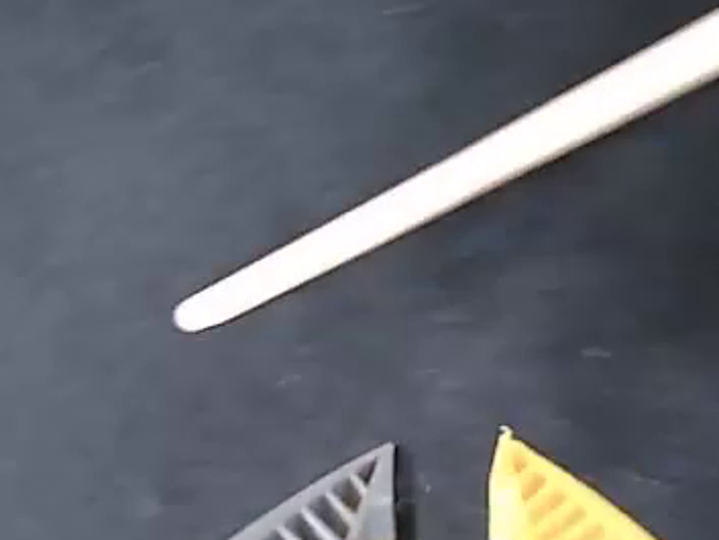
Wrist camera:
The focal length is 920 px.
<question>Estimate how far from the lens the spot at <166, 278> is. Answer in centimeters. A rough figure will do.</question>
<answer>about 16 centimeters</answer>
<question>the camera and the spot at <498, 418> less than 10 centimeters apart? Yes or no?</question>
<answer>no</answer>
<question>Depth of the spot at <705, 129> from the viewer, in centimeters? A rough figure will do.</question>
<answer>about 13 centimeters</answer>
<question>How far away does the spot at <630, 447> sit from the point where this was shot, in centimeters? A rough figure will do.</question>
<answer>about 14 centimeters</answer>
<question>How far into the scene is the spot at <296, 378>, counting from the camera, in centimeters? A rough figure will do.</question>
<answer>about 16 centimeters</answer>
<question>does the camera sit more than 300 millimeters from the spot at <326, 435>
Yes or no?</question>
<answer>no</answer>
